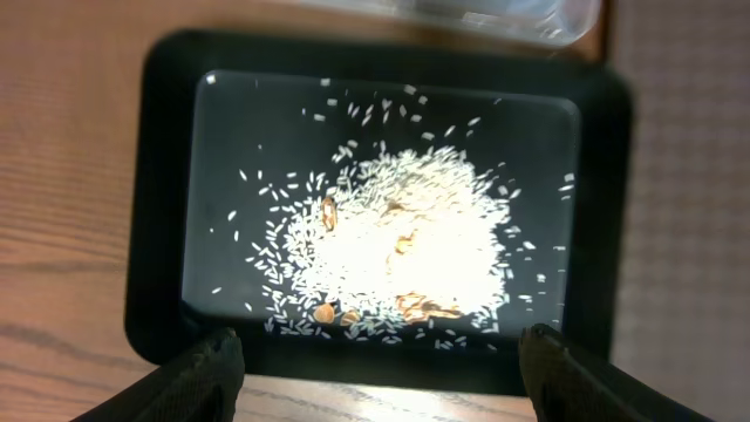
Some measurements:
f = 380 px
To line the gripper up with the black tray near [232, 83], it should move 9.3 cm left and 3.9 cm up.
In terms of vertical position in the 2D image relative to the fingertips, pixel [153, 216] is further up.
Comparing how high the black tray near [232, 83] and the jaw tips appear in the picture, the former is higher.
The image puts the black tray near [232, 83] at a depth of 24.3 cm.
